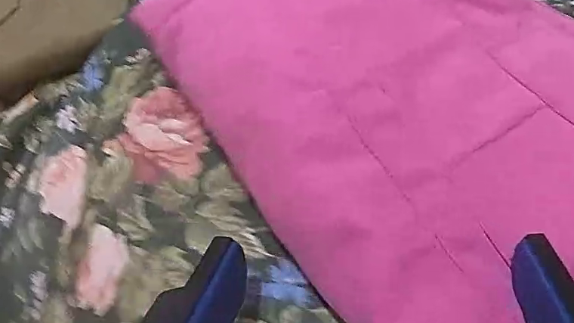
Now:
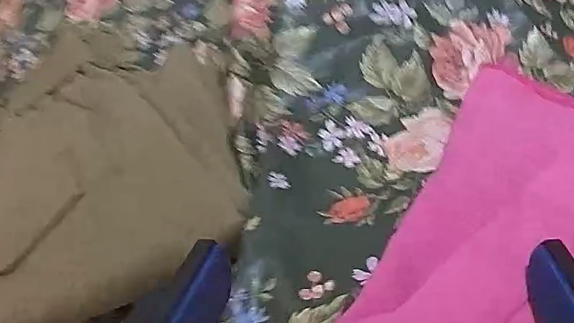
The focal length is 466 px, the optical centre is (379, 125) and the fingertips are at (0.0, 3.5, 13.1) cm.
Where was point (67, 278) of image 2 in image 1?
out of view
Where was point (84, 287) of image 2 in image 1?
[7, 64]
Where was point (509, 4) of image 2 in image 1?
out of view
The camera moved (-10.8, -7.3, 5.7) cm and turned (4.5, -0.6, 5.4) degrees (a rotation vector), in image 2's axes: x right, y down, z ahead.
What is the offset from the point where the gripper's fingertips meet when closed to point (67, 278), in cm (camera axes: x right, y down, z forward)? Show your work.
Match in image 1: out of view, so can't triangulate
Estimated depth ≈ 17.3 cm
Right of the camera ≈ -14.6 cm
Down from the camera ≈ 7.2 cm
Offset = (right, down, depth) - fingertips = (-14.6, 7.2, 17.3) - (0.0, 3.5, 13.1) = (-14.6, 3.7, 4.2) cm
If I closed now, would that point be between the fingertips? no
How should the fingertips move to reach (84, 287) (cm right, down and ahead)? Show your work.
Match in image 1: (7, 64)
Lens distortion: too large to triangulate
Estimated depth ≈ 17.3 cm
Right of the camera ≈ -13.6 cm
Down from the camera ≈ 7.5 cm
Offset = (right, down, depth) - fingertips = (-13.6, 7.5, 17.3) - (0.0, 3.5, 13.1) = (-13.6, 4.0, 4.2) cm
If I closed now, would that point be between the fingertips? no
